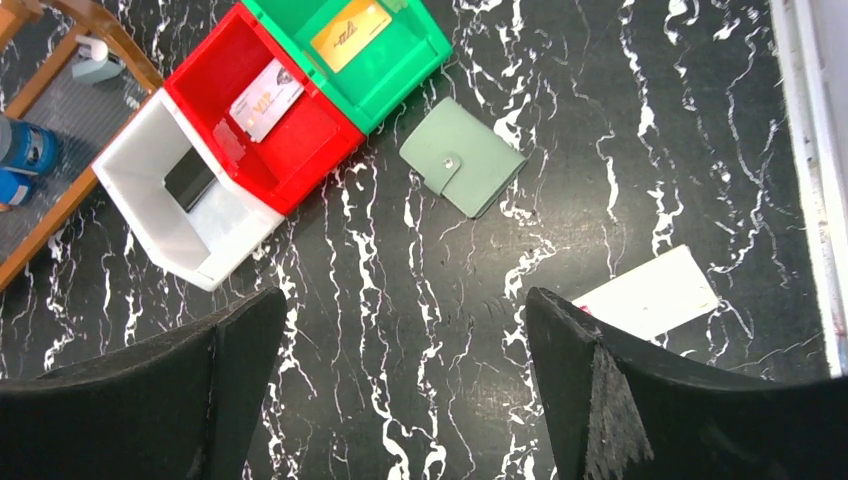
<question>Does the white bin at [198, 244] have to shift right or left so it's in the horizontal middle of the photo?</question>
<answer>right</answer>
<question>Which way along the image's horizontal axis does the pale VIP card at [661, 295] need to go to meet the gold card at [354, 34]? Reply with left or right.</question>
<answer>left</answer>
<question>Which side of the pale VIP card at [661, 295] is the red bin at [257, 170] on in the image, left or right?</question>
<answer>left</answer>
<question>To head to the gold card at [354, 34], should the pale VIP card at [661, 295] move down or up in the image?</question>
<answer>up</answer>
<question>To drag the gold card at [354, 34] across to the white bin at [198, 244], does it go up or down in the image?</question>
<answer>down</answer>
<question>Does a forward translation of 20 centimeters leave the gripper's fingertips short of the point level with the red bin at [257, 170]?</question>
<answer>yes</answer>
